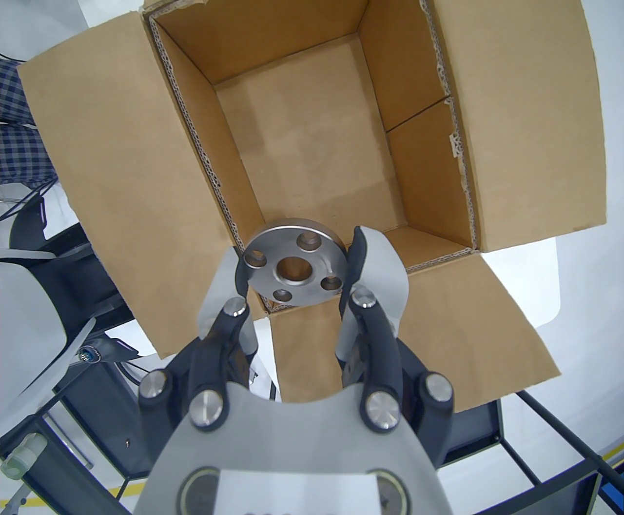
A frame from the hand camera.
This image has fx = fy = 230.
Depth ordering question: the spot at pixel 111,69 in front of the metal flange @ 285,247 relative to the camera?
no

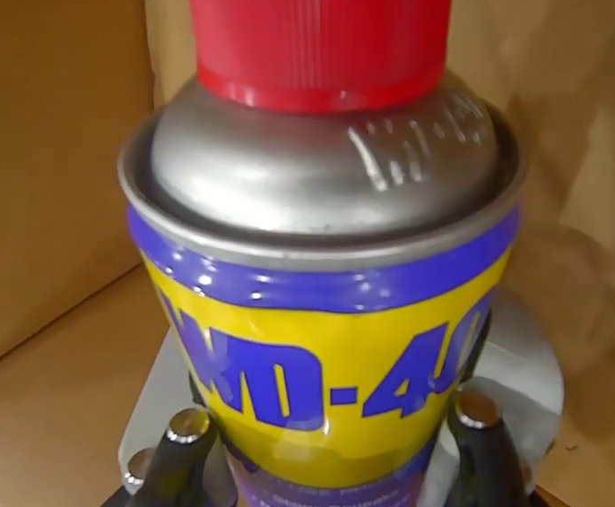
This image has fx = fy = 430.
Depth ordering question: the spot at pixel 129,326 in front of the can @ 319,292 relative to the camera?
no

